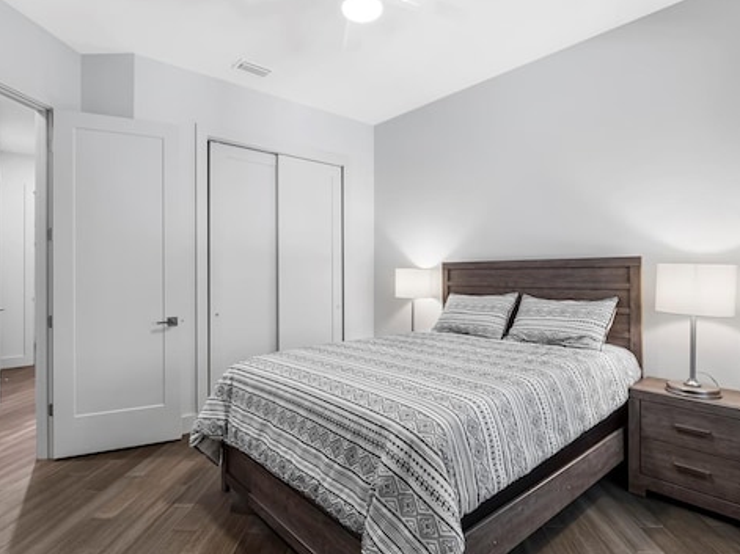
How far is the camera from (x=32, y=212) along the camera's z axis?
5928mm

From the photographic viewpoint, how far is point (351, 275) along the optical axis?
4.66 m

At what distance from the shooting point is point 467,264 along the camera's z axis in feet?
12.5

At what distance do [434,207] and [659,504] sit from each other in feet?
9.21

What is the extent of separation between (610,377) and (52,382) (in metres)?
3.48

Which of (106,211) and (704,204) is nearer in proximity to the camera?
(704,204)

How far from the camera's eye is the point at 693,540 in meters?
2.03

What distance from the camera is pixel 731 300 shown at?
2.20 metres

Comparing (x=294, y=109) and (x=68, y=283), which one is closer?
(x=68, y=283)

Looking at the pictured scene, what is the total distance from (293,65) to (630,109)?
2.43 meters

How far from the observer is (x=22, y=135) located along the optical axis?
5.15 m

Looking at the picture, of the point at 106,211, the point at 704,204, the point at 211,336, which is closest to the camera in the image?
the point at 704,204

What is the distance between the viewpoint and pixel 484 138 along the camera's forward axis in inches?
149

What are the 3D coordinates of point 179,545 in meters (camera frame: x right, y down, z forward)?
(-0.87, 1.23, 2.01)

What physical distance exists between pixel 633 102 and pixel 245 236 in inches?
121

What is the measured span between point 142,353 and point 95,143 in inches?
58.9

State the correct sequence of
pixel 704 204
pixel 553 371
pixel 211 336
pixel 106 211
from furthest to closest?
pixel 211 336
pixel 106 211
pixel 704 204
pixel 553 371

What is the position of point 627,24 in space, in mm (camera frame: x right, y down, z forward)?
(1677, -1642, 2903)

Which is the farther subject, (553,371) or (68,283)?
(68,283)

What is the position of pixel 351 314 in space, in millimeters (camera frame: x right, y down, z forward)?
(-195, 399, 4659)

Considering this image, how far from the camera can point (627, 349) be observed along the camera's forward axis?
9.26 feet

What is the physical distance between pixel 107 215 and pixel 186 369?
1.28 metres

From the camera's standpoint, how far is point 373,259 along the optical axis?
15.9 ft
